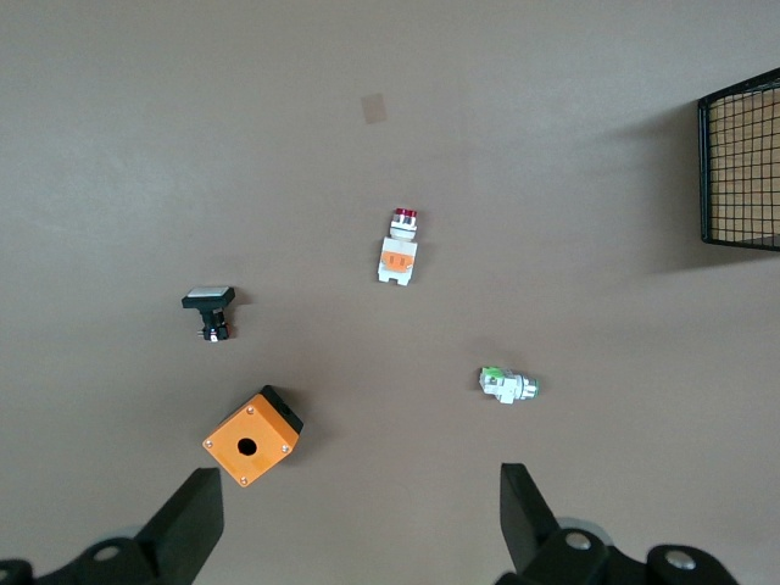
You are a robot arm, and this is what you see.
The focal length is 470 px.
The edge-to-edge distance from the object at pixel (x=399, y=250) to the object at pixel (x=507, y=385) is 133mm.
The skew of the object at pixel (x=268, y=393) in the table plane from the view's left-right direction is 48°.
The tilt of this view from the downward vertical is 11°.
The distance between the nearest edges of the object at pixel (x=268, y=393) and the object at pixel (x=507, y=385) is 217mm.
